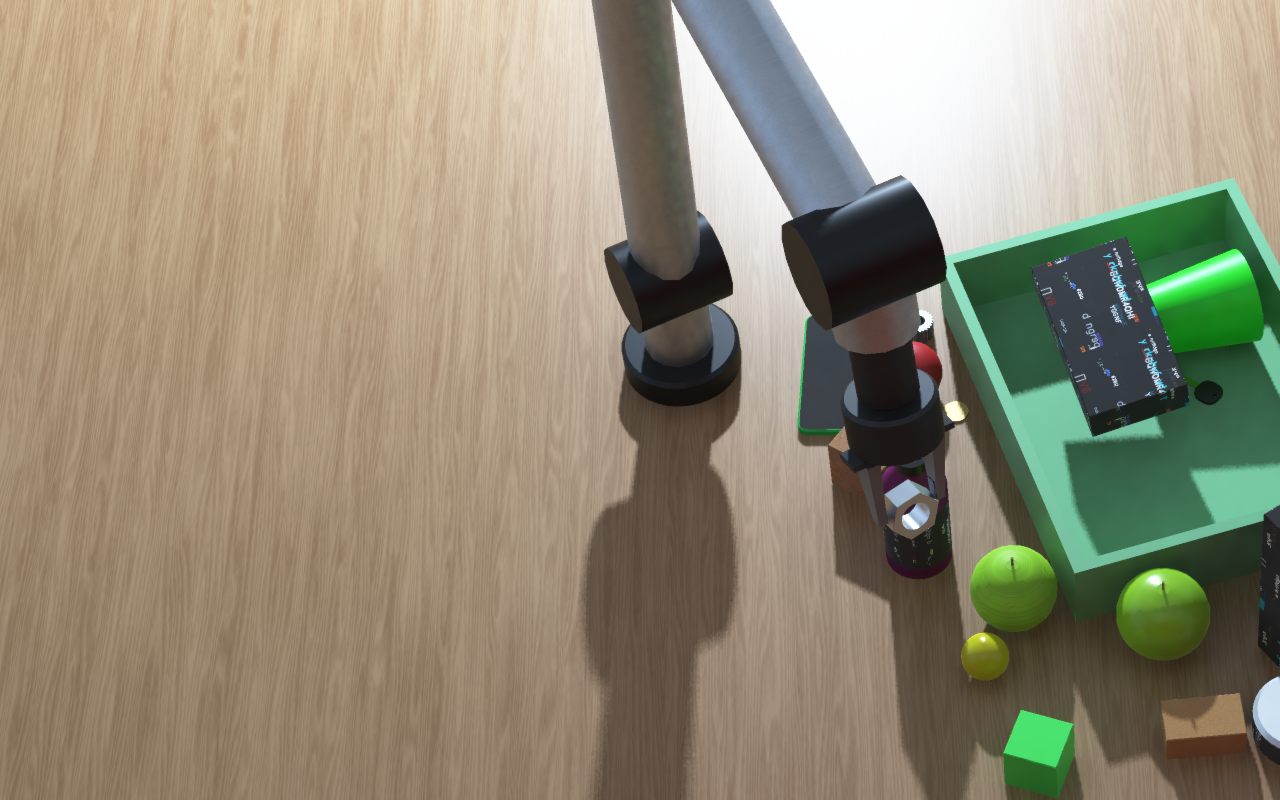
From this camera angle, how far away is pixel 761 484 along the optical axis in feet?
10.429

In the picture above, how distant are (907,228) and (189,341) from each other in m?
1.118

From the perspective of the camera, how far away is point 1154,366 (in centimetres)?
308.1

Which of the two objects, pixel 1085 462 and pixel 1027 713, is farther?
pixel 1085 462

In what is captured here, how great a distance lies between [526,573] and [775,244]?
46.1 centimetres

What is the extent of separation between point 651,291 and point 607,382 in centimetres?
17.4

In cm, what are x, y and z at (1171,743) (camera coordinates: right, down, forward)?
(46.2, 29.9, 291.2)

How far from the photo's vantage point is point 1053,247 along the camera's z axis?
10.656ft

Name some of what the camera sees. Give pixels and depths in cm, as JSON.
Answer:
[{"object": "ball", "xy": [985, 656], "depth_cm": 297.7}, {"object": "cup", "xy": [1210, 304], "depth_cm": 315.2}]

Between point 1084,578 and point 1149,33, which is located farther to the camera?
point 1149,33

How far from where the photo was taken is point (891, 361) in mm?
2546

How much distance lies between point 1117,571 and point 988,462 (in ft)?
0.716

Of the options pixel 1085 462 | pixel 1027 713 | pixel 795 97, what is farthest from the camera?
pixel 1085 462

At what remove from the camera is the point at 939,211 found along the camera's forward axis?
3374 millimetres

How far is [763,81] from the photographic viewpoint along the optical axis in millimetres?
2540

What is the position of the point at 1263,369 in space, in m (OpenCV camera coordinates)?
(0.594, -0.029, 3.193)

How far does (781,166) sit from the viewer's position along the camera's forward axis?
2524 millimetres

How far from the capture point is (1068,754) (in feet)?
9.576
